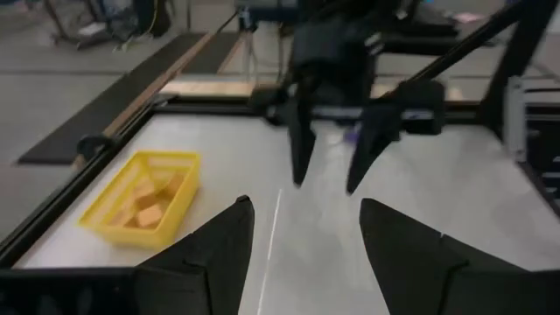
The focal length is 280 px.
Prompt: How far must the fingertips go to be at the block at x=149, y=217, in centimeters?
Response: ~34.0 centimeters

